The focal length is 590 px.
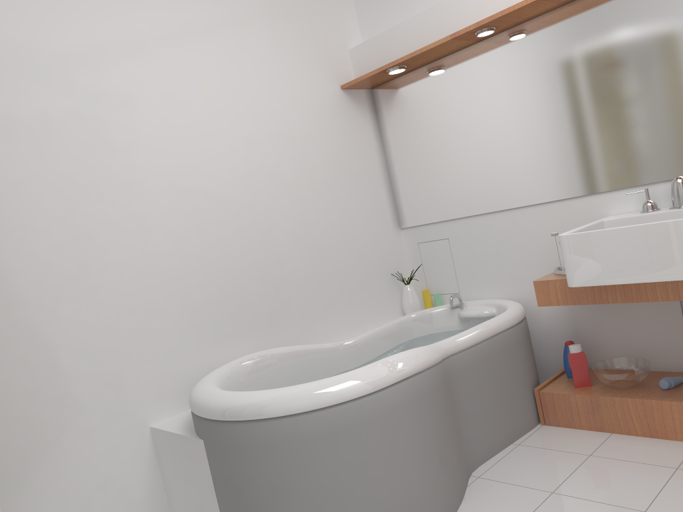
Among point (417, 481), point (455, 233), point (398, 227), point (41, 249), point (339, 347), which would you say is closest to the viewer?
point (417, 481)

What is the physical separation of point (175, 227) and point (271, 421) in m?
1.11

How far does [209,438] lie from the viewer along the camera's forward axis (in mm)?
2126

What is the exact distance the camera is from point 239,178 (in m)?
2.95

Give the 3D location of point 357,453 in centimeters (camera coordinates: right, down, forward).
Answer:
(5, 66, 197)

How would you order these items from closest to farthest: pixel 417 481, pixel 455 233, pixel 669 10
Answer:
pixel 417 481
pixel 669 10
pixel 455 233

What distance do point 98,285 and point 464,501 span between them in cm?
170

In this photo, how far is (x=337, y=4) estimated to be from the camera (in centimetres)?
354

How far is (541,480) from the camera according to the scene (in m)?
2.34

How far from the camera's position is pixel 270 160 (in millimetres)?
3086

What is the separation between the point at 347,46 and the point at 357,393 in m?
2.34

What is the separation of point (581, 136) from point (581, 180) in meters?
0.21

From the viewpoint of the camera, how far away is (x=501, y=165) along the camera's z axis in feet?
10.3

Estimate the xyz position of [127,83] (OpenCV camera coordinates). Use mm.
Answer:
(-940, -761, 2601)

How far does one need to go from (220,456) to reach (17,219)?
3.87ft

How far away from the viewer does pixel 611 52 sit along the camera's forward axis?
8.64 feet

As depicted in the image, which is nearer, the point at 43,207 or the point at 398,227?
the point at 43,207

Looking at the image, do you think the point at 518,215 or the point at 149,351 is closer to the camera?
the point at 149,351

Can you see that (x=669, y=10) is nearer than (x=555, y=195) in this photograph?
Yes

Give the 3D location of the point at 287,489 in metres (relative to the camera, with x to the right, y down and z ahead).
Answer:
(-0.18, 0.78, 1.98)

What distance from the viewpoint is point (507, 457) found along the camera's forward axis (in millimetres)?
2599

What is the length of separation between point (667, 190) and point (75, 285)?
254 centimetres

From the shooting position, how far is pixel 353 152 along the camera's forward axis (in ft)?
11.5
